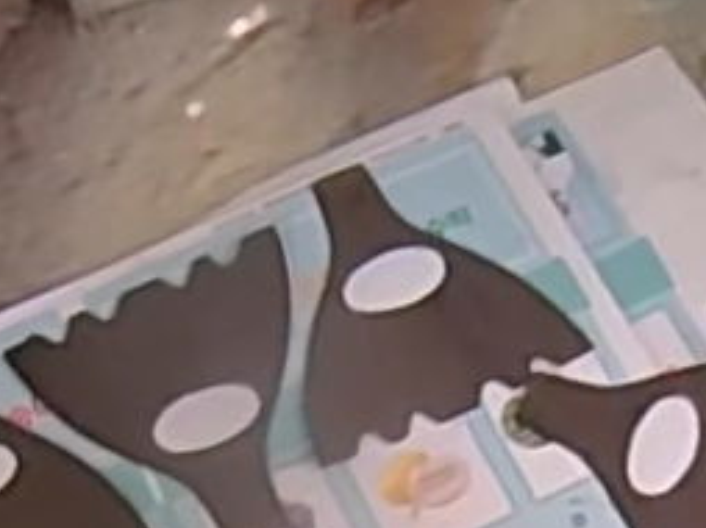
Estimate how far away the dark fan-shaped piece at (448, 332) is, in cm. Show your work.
Endpoints: (347, 167), (347, 458)
Physical span ≈ 13.7 cm
Apparent span = 458 - 167 = 291 px
Focal length ≈ 1610 px
Depth = focal length · physical span / apparent span = 1610 · 13.7 / 291 = 75.8 cm
